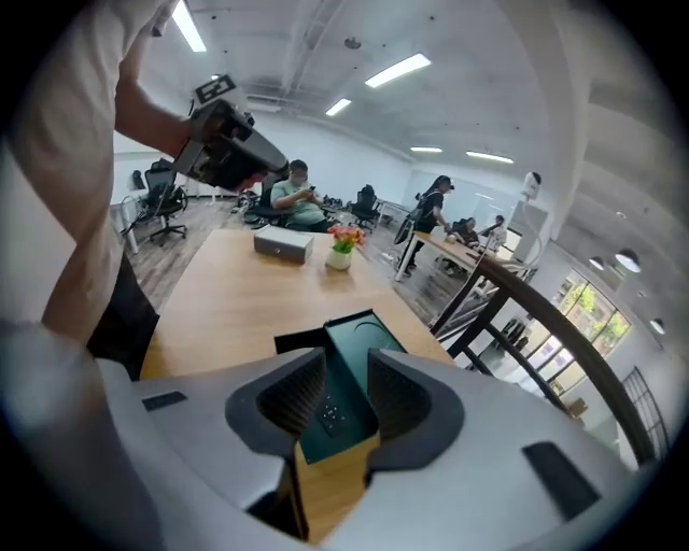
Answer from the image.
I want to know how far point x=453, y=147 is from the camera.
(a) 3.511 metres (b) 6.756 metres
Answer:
a
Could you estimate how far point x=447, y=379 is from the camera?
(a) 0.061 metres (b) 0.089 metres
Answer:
a
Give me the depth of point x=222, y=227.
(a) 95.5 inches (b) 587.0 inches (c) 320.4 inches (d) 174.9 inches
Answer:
a
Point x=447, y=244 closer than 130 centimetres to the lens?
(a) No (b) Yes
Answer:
a
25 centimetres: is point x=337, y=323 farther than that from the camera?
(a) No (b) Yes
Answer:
b
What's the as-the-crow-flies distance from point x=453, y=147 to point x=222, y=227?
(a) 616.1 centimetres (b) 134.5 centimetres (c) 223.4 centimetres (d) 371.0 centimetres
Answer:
a
